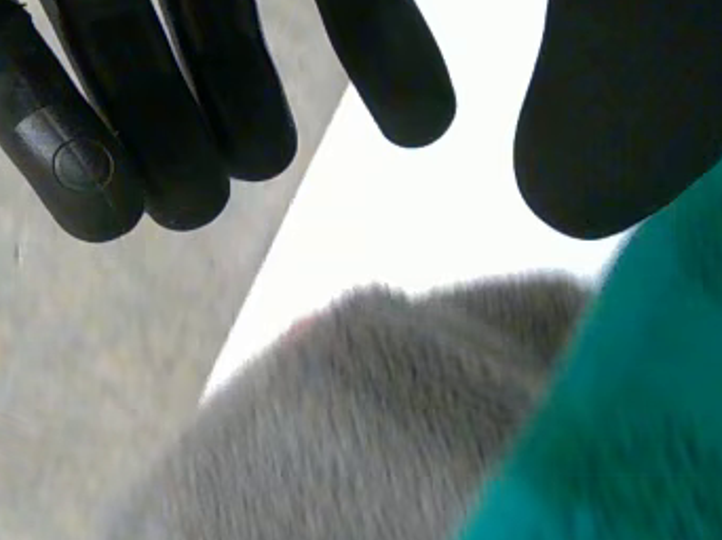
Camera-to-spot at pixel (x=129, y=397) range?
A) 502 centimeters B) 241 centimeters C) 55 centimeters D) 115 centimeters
C
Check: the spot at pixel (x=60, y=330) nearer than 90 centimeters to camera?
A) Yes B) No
A
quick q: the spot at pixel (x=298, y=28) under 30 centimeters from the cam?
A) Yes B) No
B
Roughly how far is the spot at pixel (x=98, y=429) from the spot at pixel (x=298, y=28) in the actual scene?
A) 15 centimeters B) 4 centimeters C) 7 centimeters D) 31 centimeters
D
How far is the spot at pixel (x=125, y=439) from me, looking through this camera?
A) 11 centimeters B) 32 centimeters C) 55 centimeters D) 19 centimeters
C
